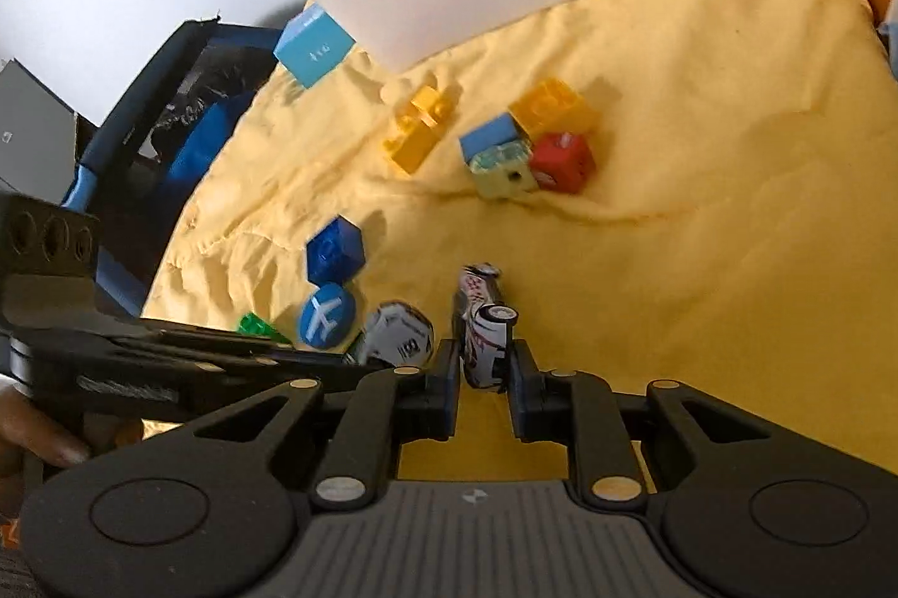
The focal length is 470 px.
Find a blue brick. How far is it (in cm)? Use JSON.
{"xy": [495, 132], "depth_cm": 22.8}
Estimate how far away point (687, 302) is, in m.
0.144
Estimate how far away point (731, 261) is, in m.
0.141
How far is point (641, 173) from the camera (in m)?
0.180
